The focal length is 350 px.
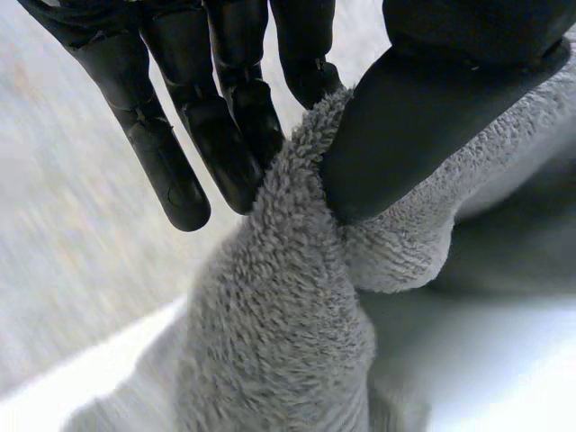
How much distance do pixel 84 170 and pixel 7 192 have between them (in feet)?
0.331

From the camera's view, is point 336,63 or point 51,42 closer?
point 51,42

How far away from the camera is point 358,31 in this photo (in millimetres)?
702

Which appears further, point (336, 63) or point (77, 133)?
point (336, 63)

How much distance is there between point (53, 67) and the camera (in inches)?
19.93

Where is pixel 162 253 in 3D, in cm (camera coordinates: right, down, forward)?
(-20.6, 5.6, 57.6)

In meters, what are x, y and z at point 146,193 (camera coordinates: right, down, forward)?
(-0.228, -0.040, 0.563)

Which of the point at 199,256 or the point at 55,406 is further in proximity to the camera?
the point at 199,256

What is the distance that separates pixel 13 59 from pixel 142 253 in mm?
323

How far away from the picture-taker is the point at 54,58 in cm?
50.6

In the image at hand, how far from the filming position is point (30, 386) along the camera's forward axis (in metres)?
0.506

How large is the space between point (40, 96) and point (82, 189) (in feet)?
0.463

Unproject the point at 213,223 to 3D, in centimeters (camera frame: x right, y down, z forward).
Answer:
(-12.9, 0.8, 60.6)

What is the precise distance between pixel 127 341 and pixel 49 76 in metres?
0.403

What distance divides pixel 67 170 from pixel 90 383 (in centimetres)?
30.1

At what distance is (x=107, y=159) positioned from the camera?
1.769 feet

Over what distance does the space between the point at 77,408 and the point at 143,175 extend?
1.076ft

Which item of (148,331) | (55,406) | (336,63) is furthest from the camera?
(336,63)

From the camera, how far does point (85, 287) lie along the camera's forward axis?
1.756 feet

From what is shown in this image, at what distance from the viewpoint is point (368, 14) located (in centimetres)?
71.0

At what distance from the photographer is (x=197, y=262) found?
59.9cm

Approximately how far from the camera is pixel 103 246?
542 millimetres

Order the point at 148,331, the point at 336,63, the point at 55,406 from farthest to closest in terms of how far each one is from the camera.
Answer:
the point at 336,63
the point at 148,331
the point at 55,406
